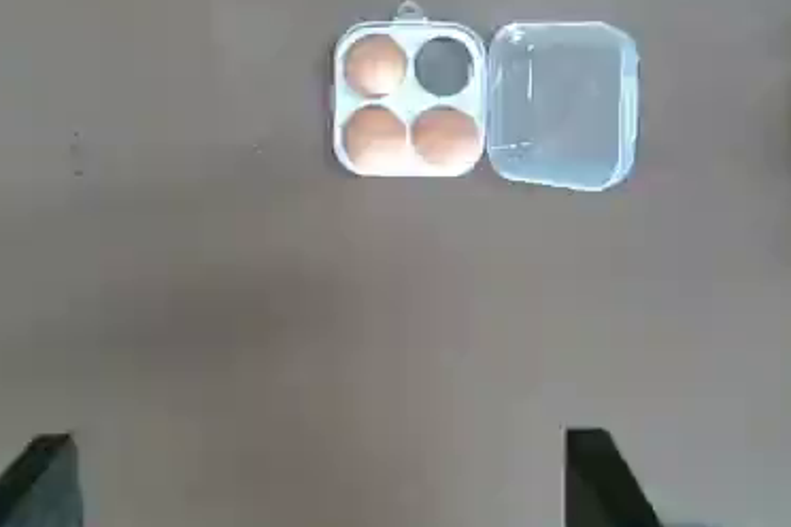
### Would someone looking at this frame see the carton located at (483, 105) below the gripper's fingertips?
No.

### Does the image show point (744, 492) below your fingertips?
Yes.

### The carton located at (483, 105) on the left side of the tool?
No

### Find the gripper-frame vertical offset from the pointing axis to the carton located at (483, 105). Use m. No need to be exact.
Move 0.04 m up.

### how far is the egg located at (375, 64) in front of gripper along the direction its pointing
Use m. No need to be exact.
I'd say 0.40 m.

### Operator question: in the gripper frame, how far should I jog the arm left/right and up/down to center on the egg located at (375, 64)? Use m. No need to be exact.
It's 0.01 m right and 0.06 m up in the gripper's frame.

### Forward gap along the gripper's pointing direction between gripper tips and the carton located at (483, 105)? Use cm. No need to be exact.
41 cm from the fingertips.

